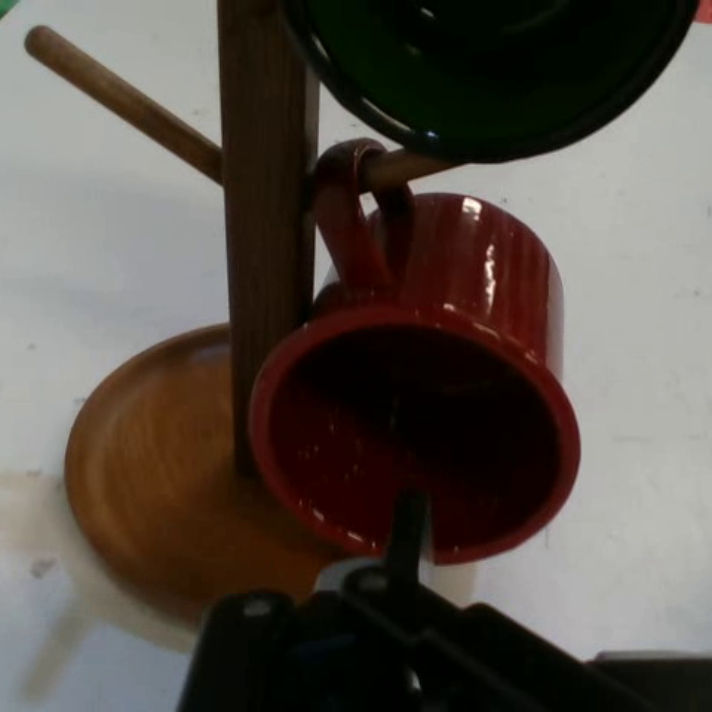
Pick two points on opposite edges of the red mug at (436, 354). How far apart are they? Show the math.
True size ≈ 12.0 cm
Opposite edges: (382, 547), (480, 200)
Size in pixels = sqrt((480 - 382)^2 + (547 - 200)^2) = 361 px
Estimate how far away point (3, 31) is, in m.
0.625
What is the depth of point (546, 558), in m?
0.349
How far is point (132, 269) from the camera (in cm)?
45.1
